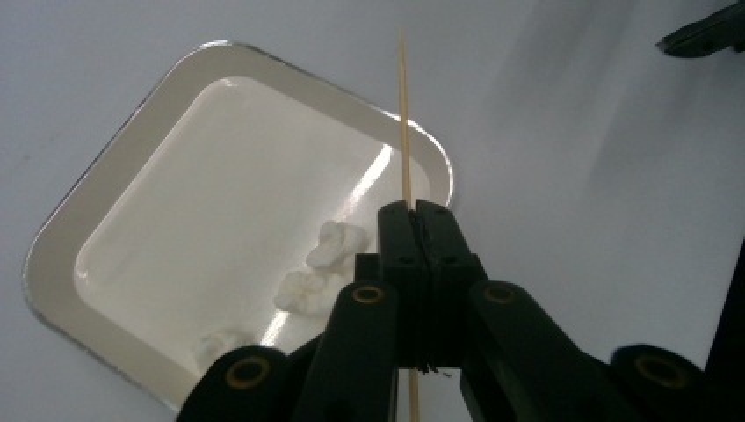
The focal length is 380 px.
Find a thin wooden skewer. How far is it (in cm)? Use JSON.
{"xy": [401, 48], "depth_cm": 20.7}
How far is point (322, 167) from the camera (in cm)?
18.8
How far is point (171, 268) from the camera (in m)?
0.176
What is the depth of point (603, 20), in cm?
21.2
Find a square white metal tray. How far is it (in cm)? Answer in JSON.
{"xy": [252, 153], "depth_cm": 19.1}
